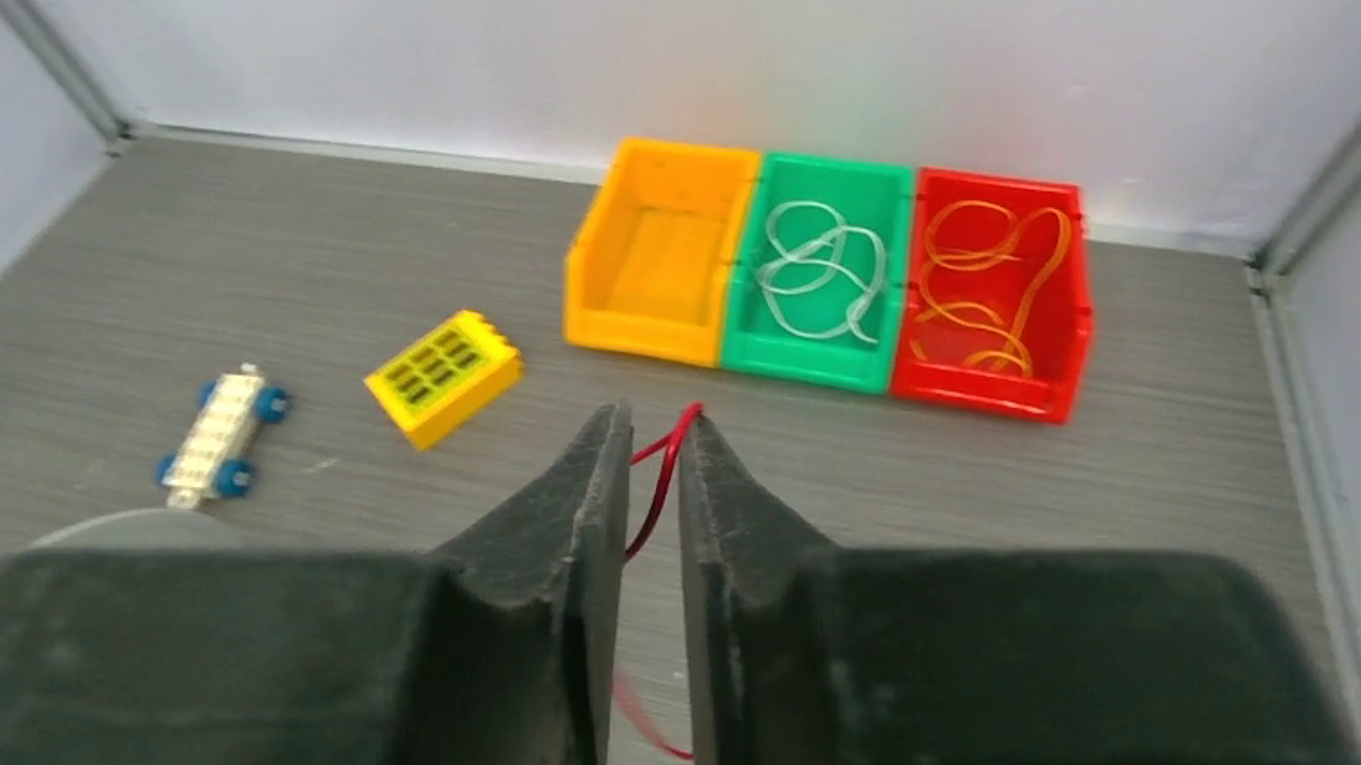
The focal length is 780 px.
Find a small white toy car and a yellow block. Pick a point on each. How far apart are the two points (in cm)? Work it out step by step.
Small white toy car: pixel (202, 471), depth ≈ 55.9 cm
Yellow block: pixel (451, 372), depth ≈ 58.7 cm
Gap across the image ≈ 18.7 cm
Depth gap = 58.7 − 55.9 = 2.8 cm
Distance = √(gap across the image² + depth gap²) = √(18.7² + 2.8²) = 18.9 cm
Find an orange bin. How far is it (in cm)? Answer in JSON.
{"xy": [658, 237], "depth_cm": 69.1}
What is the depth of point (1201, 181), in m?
0.61
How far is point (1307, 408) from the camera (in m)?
0.54
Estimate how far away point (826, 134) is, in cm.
67.0
